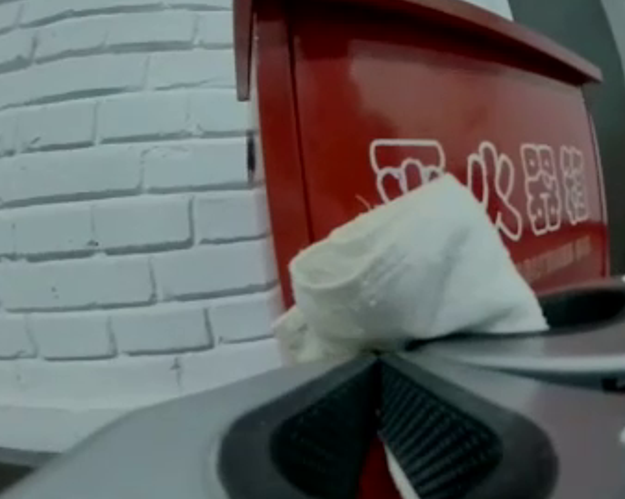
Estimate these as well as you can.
The distance between the lens and point (522, 220) is 15 centimetres.
The segment joining point (392, 146) and point (485, 283) has a length of 8 centimetres.
Out of point (392, 146) and point (187, 270), the one further from the camera is point (187, 270).
